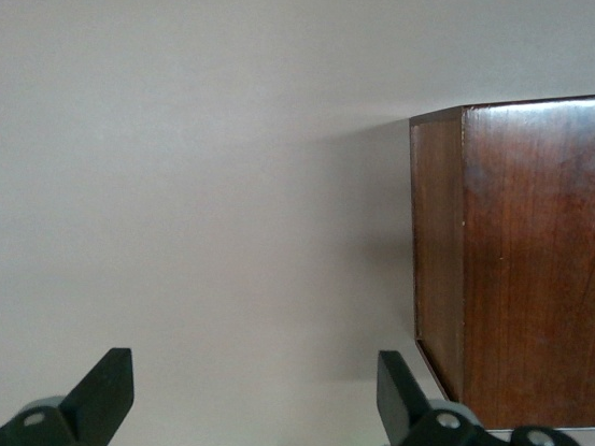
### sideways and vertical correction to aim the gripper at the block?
The lateral and vertical move bringing the gripper in line with the block is 23.7 centimeters right and 7.6 centimeters up.

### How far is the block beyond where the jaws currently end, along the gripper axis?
Looking down the gripper's axis, the fingertips are behind the block by 24.0 centimeters.

